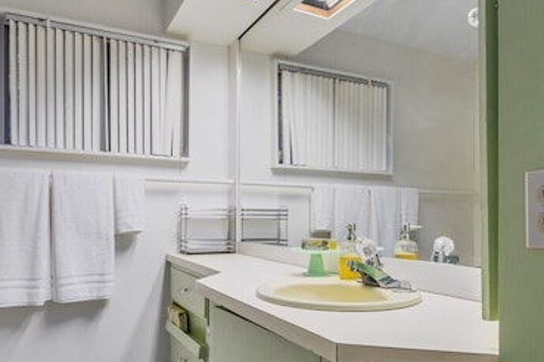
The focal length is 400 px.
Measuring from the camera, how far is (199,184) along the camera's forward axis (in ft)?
7.68

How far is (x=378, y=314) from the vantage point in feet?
2.82

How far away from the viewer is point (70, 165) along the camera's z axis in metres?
2.05

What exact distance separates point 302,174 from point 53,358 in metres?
1.57

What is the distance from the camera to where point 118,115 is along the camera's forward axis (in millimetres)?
2164

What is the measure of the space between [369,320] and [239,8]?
5.70ft

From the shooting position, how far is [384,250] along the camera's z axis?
1.43 metres

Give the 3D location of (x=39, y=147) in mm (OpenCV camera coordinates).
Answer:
(-1146, -152, 1967)

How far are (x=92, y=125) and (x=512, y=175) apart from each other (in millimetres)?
1987

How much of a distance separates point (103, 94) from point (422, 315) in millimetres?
1929

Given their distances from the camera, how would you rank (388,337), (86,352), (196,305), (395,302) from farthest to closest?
(86,352)
(196,305)
(395,302)
(388,337)

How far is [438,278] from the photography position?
1149 mm

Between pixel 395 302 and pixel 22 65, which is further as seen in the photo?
pixel 22 65

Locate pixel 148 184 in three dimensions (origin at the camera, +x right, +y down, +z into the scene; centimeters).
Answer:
(-69, 3, 222)

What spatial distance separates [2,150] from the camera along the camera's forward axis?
1927mm

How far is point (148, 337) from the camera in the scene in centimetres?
212

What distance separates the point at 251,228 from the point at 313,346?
1605 mm

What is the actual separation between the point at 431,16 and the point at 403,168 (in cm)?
49

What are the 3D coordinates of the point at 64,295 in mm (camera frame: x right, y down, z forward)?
(-1014, 563, 1867)

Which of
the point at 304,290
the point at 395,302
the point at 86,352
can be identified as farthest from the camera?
the point at 86,352

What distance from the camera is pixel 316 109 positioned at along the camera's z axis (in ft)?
6.28

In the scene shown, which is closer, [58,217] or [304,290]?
[304,290]
